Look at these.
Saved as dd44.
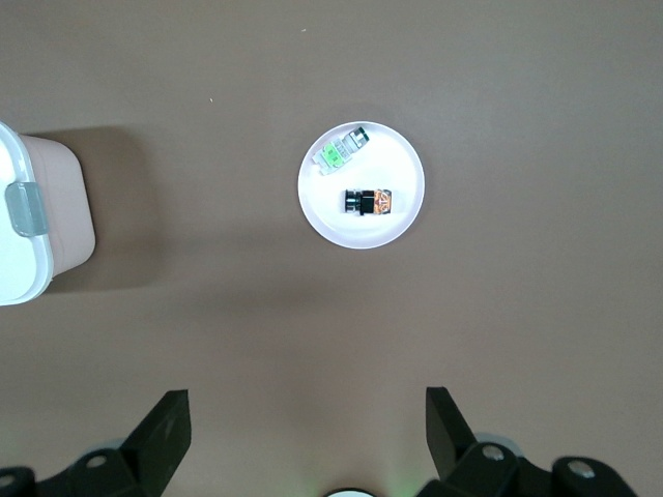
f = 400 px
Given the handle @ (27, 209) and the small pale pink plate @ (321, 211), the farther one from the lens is the small pale pink plate.
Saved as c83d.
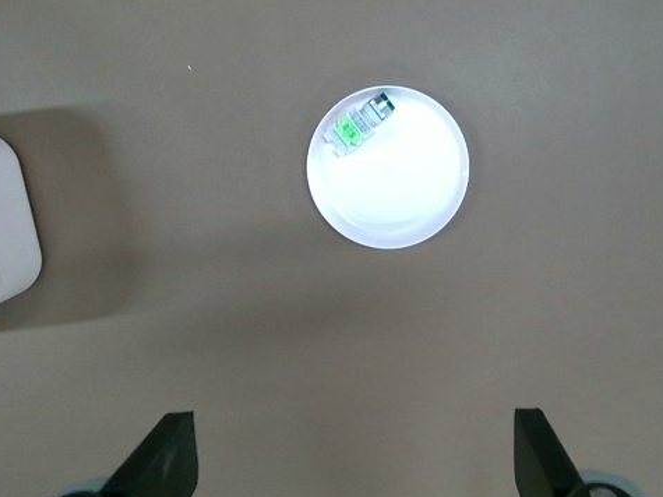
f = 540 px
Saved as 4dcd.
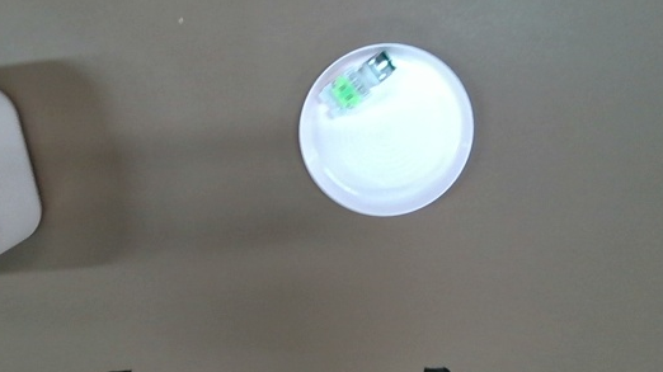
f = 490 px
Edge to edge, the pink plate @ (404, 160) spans 7.3 inches.
